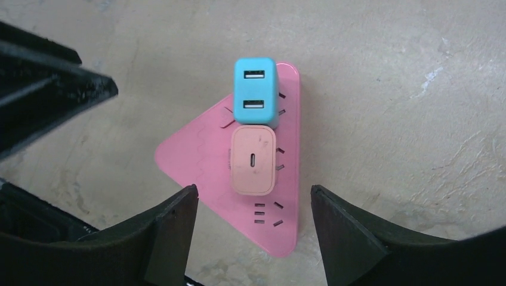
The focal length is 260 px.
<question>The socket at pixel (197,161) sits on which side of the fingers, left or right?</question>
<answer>left</answer>
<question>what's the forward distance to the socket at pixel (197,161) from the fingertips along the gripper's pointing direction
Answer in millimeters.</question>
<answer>47 millimeters from the fingertips.</answer>
